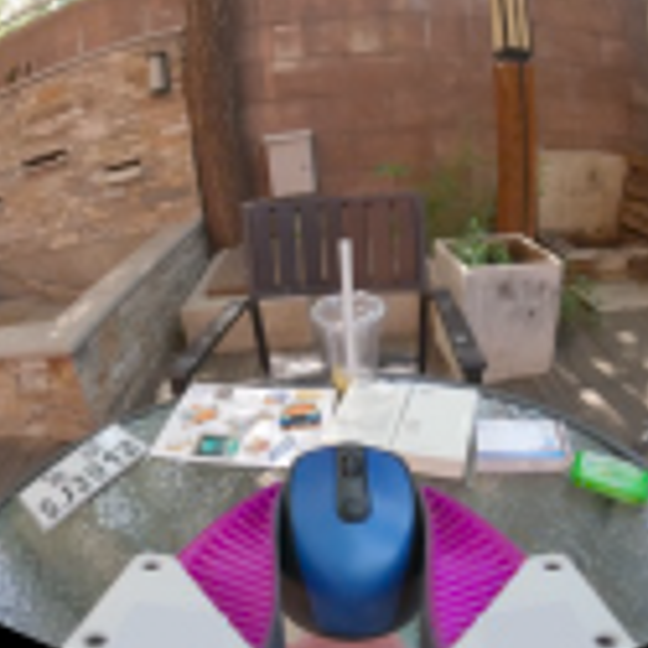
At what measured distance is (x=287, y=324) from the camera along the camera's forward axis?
2273 millimetres

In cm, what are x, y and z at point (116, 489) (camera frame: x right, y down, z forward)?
(-23.4, 18.5, 44.6)

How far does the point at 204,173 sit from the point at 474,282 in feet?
6.851

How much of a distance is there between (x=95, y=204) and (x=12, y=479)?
2.279m

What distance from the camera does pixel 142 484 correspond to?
45.4cm

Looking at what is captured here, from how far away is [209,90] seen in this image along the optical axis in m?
2.615

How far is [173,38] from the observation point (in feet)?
8.326

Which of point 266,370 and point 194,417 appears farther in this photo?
point 266,370

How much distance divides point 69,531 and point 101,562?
6.2cm

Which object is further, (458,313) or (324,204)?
(324,204)

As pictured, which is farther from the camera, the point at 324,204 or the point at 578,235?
the point at 578,235

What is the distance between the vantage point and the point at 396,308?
6.850 ft

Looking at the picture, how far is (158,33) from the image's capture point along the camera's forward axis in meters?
2.514

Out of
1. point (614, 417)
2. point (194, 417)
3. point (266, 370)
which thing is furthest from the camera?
point (614, 417)

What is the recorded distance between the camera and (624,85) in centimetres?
273.0

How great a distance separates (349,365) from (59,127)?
3.382 metres

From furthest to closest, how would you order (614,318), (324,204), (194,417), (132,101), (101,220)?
(101,220), (132,101), (614,318), (324,204), (194,417)

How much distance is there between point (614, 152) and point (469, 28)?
1.518 metres

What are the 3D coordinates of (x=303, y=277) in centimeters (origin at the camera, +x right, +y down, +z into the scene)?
(-5.6, -12.5, 121.5)

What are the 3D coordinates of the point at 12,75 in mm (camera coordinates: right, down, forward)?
(-2731, -2120, 2719)

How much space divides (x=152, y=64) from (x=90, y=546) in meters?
3.074

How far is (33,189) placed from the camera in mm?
2969

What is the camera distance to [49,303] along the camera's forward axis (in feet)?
10.038
